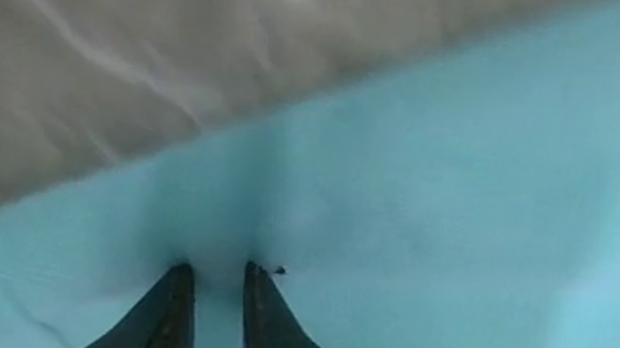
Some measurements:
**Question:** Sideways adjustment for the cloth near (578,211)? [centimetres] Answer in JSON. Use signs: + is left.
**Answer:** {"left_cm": -7.0}

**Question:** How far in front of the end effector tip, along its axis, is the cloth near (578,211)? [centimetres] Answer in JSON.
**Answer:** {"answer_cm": 0.8}

